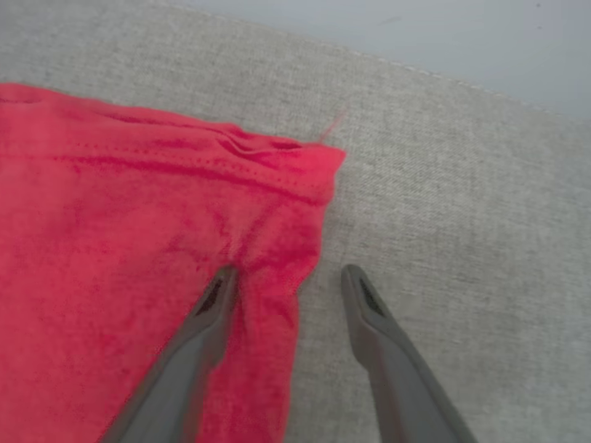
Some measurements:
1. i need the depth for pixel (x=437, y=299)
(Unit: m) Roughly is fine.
Estimated at 0.13 m.
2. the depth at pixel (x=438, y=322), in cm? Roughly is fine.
Estimated at 13 cm.
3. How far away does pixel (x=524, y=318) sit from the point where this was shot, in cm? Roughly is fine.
The camera is 13 cm from pixel (x=524, y=318).
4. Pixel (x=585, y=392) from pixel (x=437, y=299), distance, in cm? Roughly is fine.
About 8 cm apart.
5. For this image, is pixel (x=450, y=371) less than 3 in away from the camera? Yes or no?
no
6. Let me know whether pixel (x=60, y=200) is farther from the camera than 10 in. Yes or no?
no
